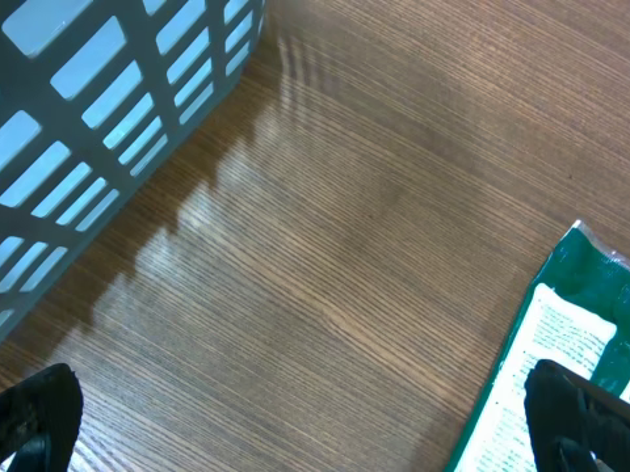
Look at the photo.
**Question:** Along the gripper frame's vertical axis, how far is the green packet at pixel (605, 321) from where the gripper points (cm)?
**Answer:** You'd move 8.8 cm down.

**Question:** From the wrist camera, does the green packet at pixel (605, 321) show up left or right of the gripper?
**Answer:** For the green packet at pixel (605, 321), it's right.

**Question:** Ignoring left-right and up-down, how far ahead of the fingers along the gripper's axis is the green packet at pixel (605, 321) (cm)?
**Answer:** Close to 13.8 cm.

